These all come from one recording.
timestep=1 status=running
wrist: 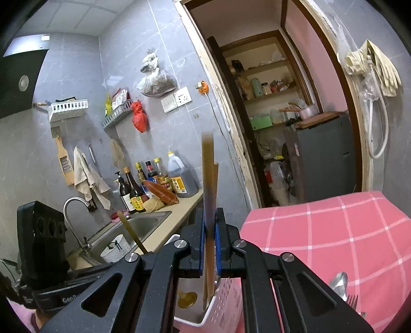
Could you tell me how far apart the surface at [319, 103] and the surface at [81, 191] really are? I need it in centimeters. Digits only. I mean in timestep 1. 220.8
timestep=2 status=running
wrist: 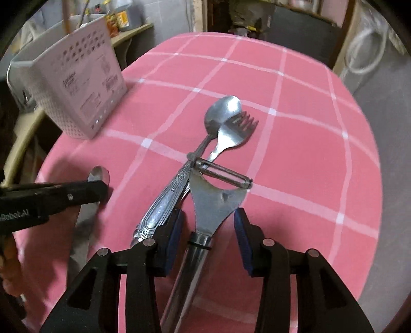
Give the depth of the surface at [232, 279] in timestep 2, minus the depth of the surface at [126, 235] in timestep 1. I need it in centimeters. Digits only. -65.9
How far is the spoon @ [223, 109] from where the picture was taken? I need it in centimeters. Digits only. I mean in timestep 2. 14.2
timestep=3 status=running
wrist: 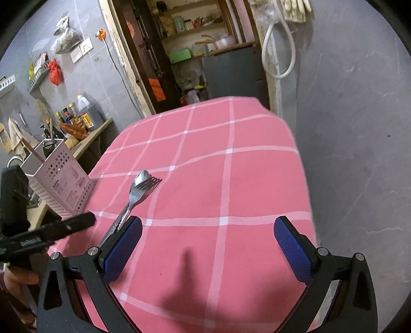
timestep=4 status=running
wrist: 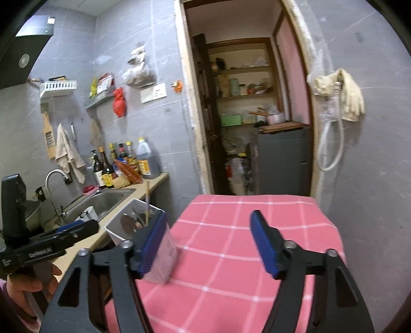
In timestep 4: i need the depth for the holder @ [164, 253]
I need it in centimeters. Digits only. 30.2
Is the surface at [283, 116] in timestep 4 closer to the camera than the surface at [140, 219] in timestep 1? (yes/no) No.
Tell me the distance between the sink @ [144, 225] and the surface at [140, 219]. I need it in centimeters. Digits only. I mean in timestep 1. 3.9
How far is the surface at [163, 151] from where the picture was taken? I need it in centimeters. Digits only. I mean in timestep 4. 94.3
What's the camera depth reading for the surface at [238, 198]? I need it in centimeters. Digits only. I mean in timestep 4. 54.8
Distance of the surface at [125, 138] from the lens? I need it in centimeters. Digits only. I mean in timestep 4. 96.8
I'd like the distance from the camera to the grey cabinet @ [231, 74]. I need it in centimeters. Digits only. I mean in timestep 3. 96.6
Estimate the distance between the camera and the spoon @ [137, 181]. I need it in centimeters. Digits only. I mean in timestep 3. 24.1
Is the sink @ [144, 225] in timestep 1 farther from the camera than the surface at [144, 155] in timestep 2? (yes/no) Yes.
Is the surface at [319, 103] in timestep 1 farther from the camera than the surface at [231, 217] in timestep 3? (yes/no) Yes.
